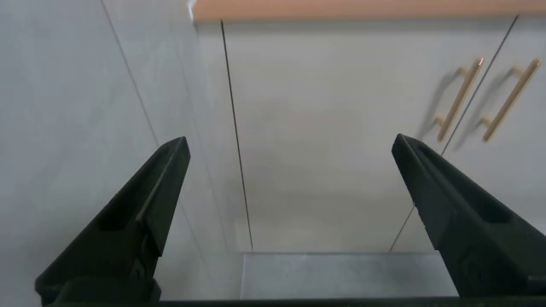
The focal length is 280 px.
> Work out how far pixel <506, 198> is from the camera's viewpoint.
Somewhere near 60.5 centimeters.
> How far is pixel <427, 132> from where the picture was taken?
I'd estimate 46.5 centimeters.
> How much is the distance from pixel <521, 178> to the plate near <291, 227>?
I can't see the plate here.
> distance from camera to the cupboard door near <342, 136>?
That's 46.3 centimeters.
